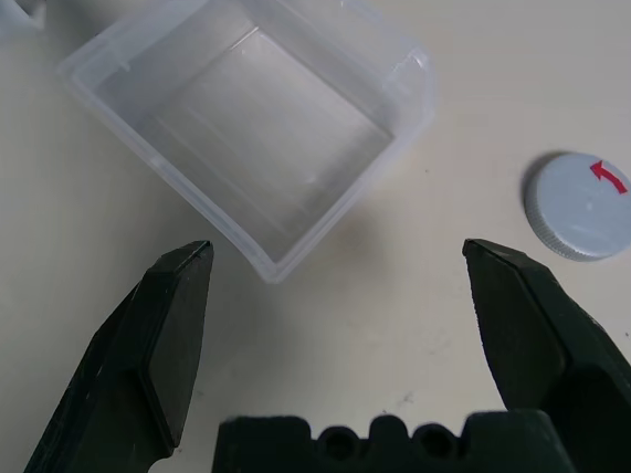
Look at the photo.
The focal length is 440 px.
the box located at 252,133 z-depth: 19.3 cm
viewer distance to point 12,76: 19.6 cm
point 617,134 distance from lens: 20.9 cm
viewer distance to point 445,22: 22.0 cm
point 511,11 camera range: 22.5 cm
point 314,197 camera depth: 18.7 cm
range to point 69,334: 16.6 cm
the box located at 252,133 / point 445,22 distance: 11.6 cm
